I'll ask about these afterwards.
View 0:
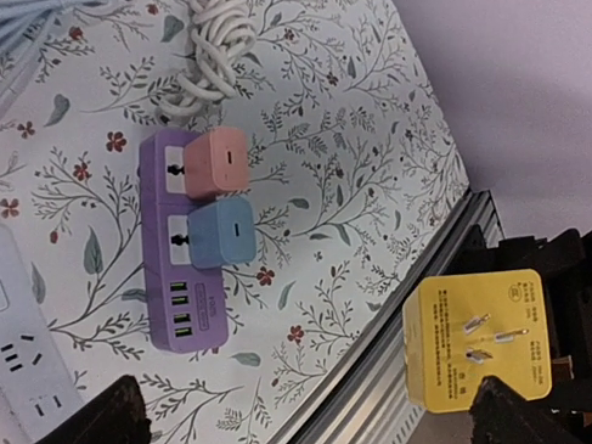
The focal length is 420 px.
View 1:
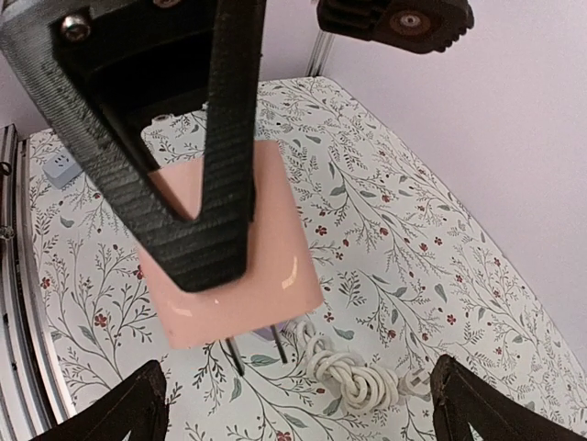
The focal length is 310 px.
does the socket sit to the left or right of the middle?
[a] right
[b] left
[b] left
